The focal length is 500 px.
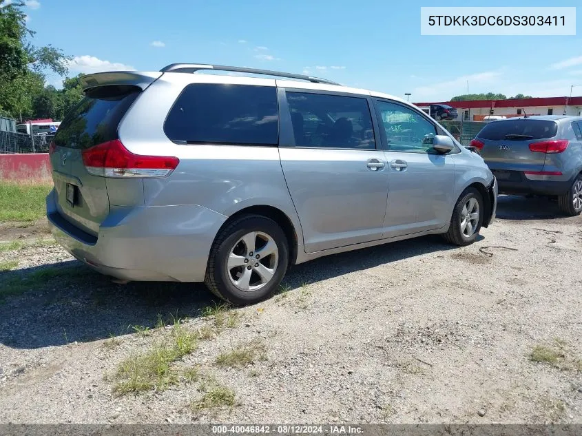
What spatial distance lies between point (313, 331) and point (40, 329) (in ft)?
6.60

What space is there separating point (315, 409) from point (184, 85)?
2.48 meters

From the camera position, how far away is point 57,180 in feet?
14.1

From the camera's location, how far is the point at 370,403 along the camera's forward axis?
2.82m

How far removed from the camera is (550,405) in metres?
2.81

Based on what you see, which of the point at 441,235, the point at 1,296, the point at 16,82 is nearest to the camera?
the point at 1,296

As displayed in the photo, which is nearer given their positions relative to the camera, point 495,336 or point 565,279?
point 495,336

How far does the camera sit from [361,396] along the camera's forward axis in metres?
2.88

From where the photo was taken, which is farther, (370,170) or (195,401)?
(370,170)

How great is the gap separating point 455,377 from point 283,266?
1722 mm

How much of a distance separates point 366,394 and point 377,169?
8.25ft

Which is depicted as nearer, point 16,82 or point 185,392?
point 185,392

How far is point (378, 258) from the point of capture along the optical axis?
561 centimetres

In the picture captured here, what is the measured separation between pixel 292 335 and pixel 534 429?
1.66 meters

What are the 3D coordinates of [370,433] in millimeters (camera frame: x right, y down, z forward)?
(410, 1107, 2570)

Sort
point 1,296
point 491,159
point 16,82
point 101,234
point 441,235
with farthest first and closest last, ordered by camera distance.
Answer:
point 16,82 → point 491,159 → point 441,235 → point 1,296 → point 101,234

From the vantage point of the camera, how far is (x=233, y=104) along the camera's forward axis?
13.1 feet

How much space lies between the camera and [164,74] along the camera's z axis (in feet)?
12.4

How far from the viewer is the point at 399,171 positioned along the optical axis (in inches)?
201

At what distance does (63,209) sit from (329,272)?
8.37 ft

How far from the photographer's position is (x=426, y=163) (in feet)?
17.8

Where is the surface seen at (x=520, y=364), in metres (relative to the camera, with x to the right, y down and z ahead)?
(1.50, 0.95, 3.27)

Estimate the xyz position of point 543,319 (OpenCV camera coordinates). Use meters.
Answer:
(2.00, 0.81, 3.98)
